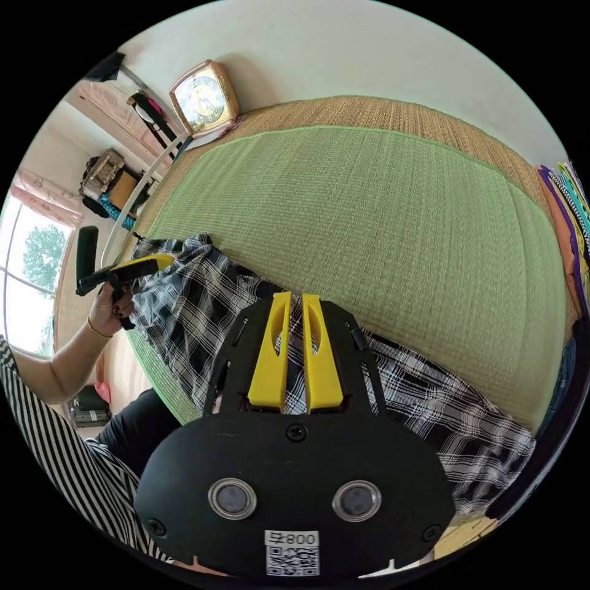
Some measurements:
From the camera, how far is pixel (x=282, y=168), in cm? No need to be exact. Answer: approximately 29 cm
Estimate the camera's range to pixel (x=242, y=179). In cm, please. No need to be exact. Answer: approximately 33 cm
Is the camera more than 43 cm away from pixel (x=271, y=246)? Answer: nope
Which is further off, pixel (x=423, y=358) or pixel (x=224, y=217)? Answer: pixel (x=224, y=217)
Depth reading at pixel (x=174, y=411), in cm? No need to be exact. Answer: approximately 24 cm
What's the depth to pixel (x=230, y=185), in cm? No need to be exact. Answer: approximately 34 cm
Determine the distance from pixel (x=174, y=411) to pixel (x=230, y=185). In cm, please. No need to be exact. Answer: approximately 49 cm
